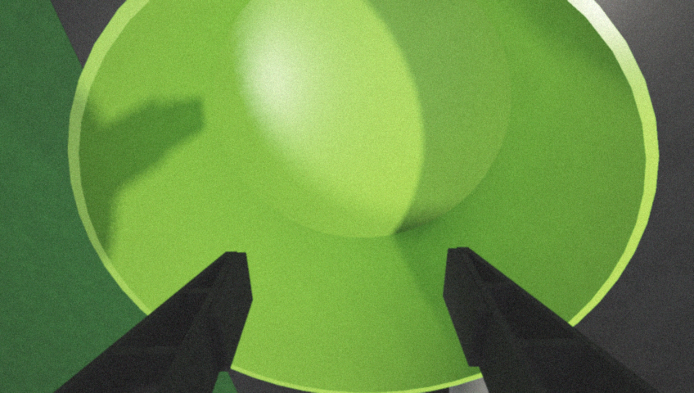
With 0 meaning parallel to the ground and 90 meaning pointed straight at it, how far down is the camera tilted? 57°.
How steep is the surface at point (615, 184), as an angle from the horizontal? 90°.
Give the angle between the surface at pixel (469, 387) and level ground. 84°.
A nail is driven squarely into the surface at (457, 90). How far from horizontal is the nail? 90°.
